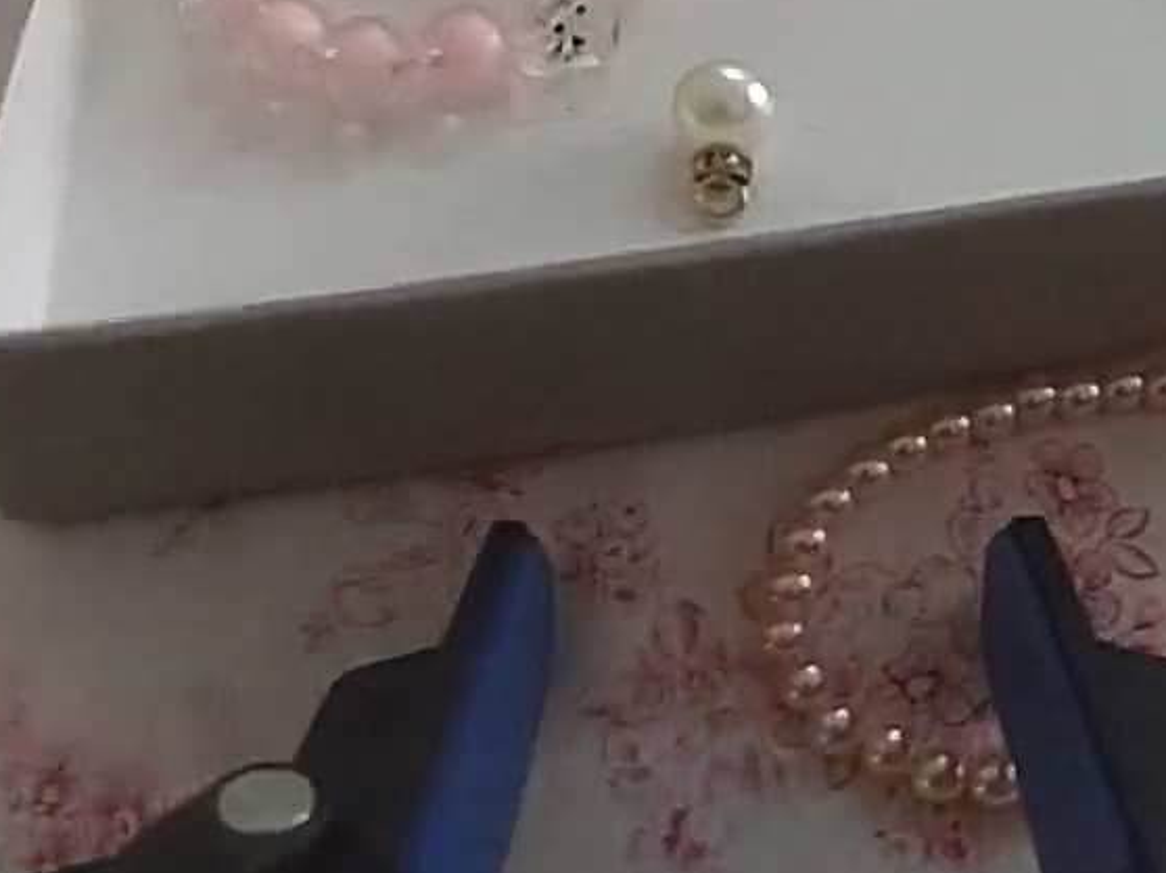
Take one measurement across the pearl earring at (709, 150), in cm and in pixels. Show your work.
Real span ≈ 1.8 cm
Edges: (694, 205), (733, 66)
Span in the image = √((733 − 694)² + (205 − 66)²) = 144 px
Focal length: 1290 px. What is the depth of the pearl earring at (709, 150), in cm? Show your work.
Depth = focal length × real span / span in the image = 1290 × 1.8 / 144 = 16.1 cm
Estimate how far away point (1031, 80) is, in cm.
17.3
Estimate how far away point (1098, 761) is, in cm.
8.2
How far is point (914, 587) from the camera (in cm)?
12.9
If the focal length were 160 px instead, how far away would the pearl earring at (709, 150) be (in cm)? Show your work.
Depth = focal length × real span / span in the image = 160 × 1.8 / 144 = 2.0 cm
